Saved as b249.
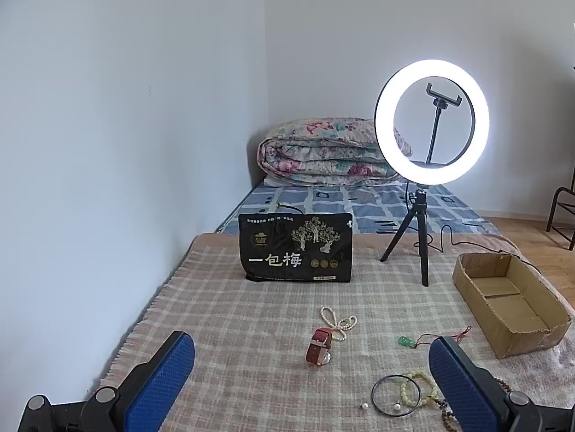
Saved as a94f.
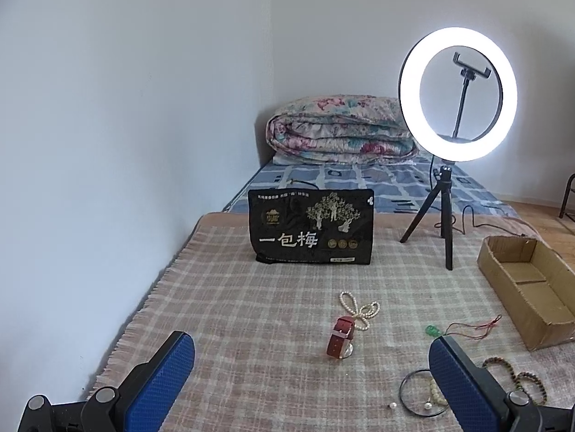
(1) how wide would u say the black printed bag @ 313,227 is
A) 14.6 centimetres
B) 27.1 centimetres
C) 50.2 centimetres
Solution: A)
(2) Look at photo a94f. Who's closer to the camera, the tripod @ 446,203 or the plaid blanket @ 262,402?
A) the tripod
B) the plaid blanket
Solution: B)
